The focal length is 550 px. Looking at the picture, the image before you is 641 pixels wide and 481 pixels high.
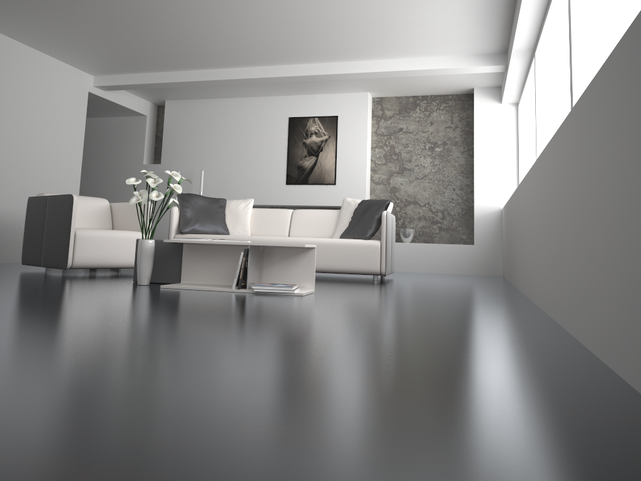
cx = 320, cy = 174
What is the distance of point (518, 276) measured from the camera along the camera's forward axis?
4646 mm

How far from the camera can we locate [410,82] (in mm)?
7318

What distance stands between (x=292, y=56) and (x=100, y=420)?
228 inches

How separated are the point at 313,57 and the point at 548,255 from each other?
4.27m

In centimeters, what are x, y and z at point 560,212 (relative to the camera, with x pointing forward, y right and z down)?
(242, 105, 17)

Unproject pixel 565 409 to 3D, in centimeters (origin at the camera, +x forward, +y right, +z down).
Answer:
(112, 50, 48)

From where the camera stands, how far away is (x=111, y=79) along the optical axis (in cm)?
746

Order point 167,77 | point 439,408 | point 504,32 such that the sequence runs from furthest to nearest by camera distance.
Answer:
point 167,77, point 504,32, point 439,408

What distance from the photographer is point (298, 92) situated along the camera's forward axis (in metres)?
7.98

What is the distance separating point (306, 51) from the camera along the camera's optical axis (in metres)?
6.29

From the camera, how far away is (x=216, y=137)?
8.40 meters

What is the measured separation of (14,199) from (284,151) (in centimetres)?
352

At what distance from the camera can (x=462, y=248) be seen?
7.23 meters

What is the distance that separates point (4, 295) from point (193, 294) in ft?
3.21

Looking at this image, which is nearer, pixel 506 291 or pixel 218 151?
pixel 506 291

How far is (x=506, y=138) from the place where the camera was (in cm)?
727

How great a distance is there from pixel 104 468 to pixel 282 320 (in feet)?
5.01

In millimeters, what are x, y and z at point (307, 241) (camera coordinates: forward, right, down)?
(5307, -124, 646)

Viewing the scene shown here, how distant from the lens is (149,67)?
709 centimetres

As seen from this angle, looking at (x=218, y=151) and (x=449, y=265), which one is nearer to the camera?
(x=449, y=265)

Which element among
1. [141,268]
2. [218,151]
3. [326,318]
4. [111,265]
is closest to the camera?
[326,318]

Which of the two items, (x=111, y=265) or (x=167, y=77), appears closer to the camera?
(x=111, y=265)

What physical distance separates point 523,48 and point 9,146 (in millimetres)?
5578
